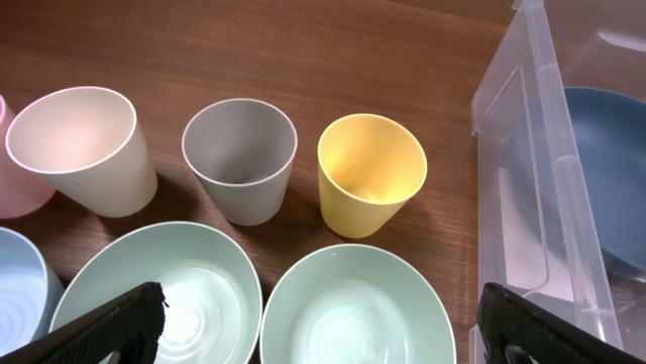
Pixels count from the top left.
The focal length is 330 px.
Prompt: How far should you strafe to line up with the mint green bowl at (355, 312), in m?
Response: Around 0.025 m to the right.

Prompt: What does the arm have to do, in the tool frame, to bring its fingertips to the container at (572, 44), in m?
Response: Move the gripper 0.252 m to the right, 0.053 m up and 0.286 m forward.

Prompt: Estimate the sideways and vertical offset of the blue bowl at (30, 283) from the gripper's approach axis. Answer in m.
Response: In the tool frame, pointing the fingers straight at the blue bowl at (30, 283) calls for a shift of 0.214 m to the left and 0.099 m down.

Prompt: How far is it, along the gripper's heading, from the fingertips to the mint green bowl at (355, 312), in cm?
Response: 11.0 cm from the fingertips.

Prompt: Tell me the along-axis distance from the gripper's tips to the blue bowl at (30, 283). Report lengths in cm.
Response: 11.0 cm.

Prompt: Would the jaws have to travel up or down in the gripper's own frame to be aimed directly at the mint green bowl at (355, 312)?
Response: It's down in the gripper's frame.

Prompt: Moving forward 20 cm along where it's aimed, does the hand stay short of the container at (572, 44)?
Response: Yes

